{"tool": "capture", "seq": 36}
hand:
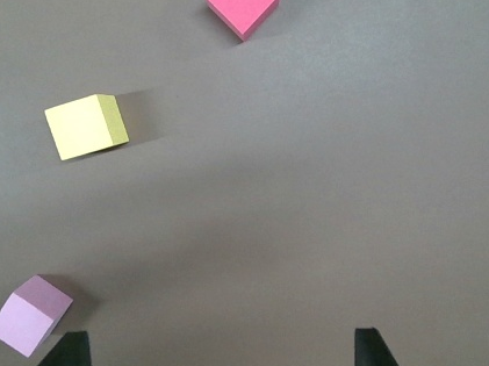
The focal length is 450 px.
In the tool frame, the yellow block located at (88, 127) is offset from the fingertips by 170 millimeters left, 69 millimeters up and 348 millimeters forward.
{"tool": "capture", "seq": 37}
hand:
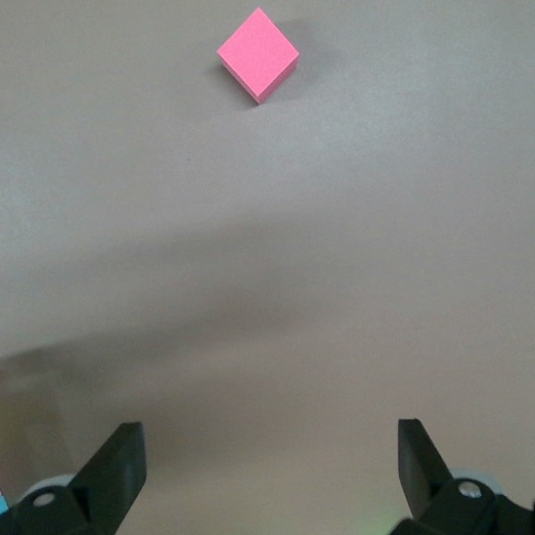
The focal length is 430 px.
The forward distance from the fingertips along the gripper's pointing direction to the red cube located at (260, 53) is 292 millimeters.
